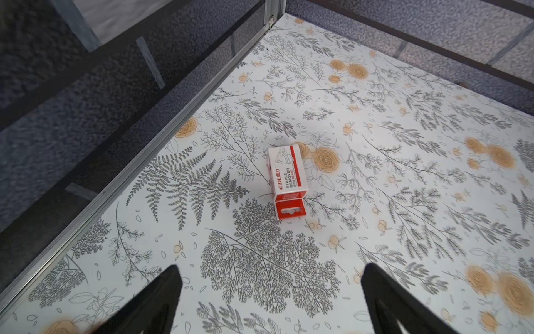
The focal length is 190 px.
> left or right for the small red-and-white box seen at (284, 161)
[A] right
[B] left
[A] right
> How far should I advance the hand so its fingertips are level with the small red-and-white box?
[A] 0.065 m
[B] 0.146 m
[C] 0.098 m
[B] 0.146 m
